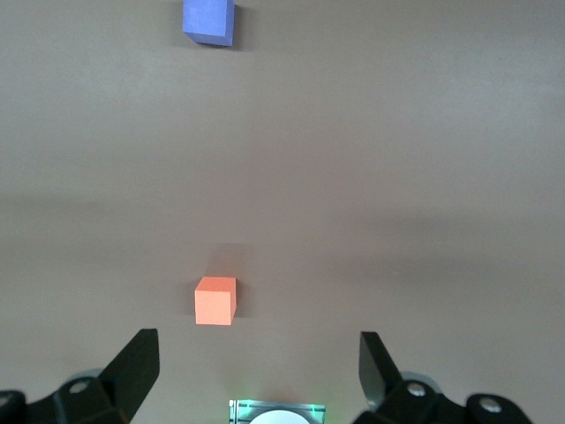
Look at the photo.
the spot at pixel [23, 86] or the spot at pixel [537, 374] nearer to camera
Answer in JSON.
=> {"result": "spot at pixel [23, 86]"}
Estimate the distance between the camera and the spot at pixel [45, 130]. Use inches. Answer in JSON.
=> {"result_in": 22.2}
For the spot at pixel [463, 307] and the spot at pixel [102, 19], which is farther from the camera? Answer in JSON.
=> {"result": "spot at pixel [463, 307]"}
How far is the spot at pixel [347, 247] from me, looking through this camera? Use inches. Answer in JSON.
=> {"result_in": 24.1}
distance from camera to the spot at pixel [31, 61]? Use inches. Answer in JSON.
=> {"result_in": 21.2}
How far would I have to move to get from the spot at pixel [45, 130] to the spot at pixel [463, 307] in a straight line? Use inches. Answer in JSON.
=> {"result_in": 31.6}
